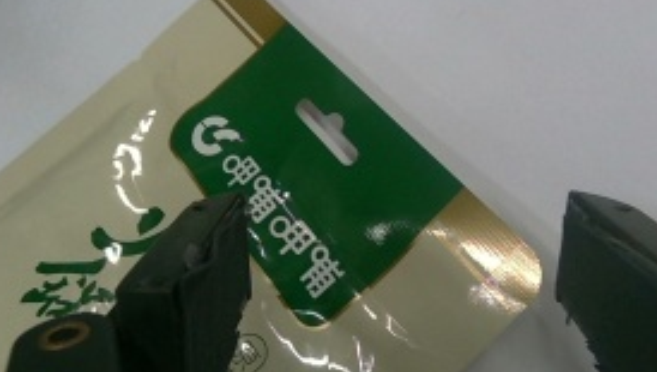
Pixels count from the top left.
Report the depth value at the spot at pixel (128, 147). (Unit: metres) Just the number.
Answer:
0.152
Report the depth value at the spot at pixel (53, 332). (Unit: metres) Just the number.
Answer:
0.067
Report the depth value at the spot at pixel (32, 44). (Unit: metres) Just the number.
Answer:
0.182
Report the depth value at the spot at pixel (610, 171). (Unit: metres) Just the number.
Answer:
0.121
Report the depth value at the spot at pixel (526, 193). (Unit: metres) Just the number.
Answer:
0.124
Report the depth value at the spot at pixel (629, 46). (Unit: metres) Just the number.
Answer:
0.130
distance camera the spot at pixel (212, 361)
(Unit: metres) Just the number.
Answer:
0.077
